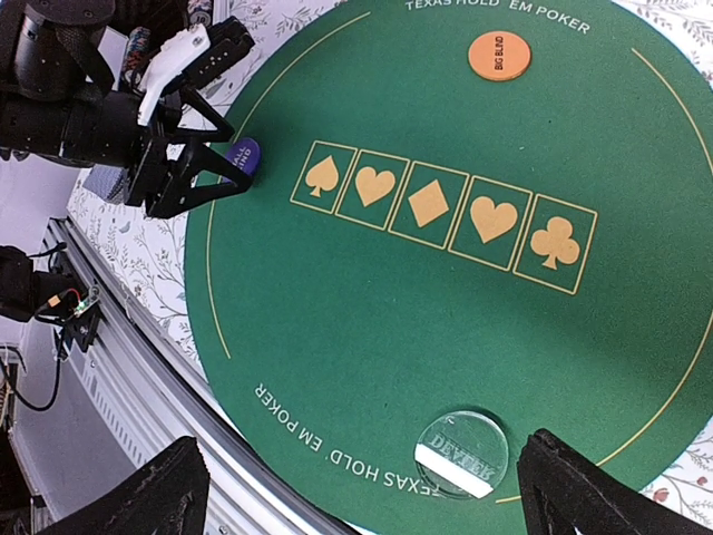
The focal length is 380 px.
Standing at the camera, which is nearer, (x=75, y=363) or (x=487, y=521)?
(x=487, y=521)

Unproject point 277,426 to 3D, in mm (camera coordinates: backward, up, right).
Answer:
(-276, -126, -63)

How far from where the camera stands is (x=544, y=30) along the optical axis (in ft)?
0.78

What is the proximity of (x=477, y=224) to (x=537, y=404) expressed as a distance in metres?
0.12

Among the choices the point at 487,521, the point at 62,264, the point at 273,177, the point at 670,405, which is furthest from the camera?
the point at 62,264

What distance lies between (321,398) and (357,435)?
38mm

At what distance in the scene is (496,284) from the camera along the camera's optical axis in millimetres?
229

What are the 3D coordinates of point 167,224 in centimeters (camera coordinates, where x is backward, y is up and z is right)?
(-37.3, 4.4, -20.5)

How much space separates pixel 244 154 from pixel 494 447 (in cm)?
31.2

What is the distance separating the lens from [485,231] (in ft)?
0.78

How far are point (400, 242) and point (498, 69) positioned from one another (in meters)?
0.15

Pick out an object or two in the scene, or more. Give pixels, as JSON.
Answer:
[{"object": "clear disc", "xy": [461, 454]}]

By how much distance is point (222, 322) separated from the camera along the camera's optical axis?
1.033ft

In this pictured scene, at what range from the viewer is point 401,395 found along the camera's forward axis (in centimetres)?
24.2

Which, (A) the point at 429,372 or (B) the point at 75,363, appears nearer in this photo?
(A) the point at 429,372

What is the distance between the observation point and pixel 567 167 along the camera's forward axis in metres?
0.22

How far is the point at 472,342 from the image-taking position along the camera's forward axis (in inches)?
9.03

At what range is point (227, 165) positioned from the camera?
26.8 cm
